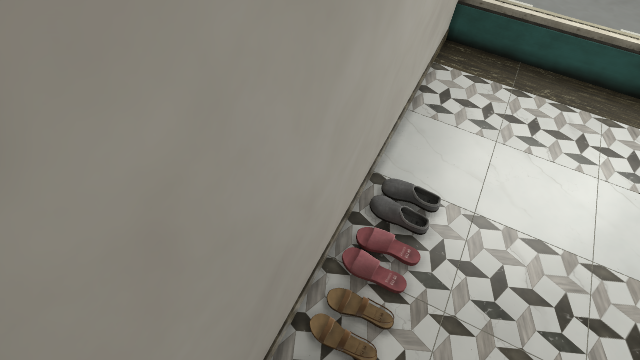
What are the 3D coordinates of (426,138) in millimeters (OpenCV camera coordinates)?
(554, -216, 1970)

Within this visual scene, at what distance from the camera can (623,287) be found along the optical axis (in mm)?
1521

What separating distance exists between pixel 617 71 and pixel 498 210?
128.9cm

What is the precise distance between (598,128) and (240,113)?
2296 millimetres

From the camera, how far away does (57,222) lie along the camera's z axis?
0.286 m

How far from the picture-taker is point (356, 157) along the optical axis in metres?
1.313

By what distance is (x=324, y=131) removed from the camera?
83.4 cm

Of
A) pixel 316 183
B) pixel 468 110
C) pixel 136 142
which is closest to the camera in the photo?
pixel 136 142

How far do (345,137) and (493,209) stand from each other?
101.9 centimetres

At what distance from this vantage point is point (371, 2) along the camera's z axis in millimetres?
775

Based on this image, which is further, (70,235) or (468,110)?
(468,110)

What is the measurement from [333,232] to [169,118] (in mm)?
1198

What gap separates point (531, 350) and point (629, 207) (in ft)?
3.049

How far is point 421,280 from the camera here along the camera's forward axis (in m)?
1.498

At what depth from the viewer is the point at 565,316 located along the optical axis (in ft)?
4.718

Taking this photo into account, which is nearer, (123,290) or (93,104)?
(93,104)

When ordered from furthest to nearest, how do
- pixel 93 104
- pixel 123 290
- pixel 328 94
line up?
pixel 328 94, pixel 123 290, pixel 93 104

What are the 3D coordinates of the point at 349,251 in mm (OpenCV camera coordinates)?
(119, 289, 1530)

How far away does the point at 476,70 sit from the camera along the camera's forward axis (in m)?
2.344

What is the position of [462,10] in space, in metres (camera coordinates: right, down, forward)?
(0.885, -1.053, 2.354)

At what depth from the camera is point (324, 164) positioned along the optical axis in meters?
0.949

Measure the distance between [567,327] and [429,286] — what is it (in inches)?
20.34

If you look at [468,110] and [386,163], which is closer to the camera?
[386,163]
